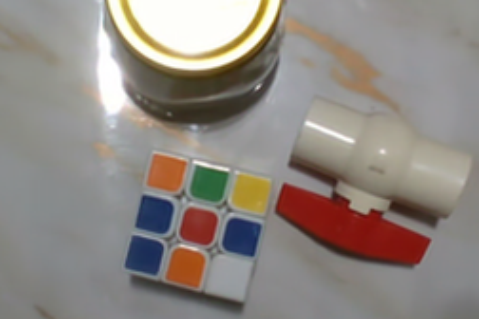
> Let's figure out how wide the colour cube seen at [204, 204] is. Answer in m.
0.053 m
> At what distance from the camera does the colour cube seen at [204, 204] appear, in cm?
36.4 cm
